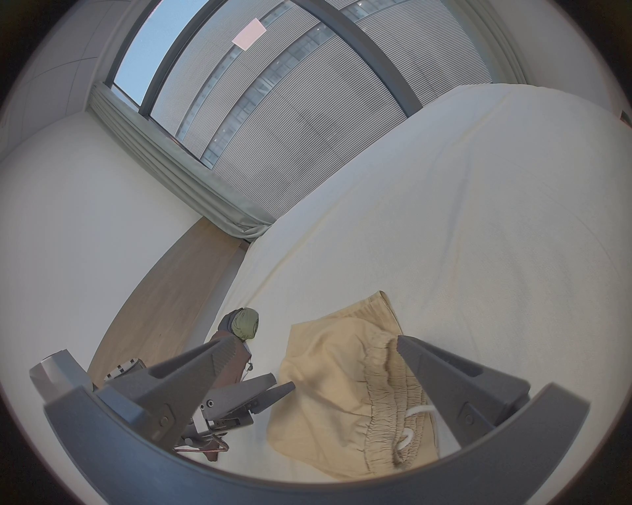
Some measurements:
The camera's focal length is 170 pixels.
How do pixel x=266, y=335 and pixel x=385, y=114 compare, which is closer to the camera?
Pixel x=266, y=335
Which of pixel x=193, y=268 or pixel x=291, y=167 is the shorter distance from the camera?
Pixel x=193, y=268
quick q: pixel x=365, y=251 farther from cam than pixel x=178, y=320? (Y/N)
N
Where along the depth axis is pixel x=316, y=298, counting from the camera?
38.6 cm
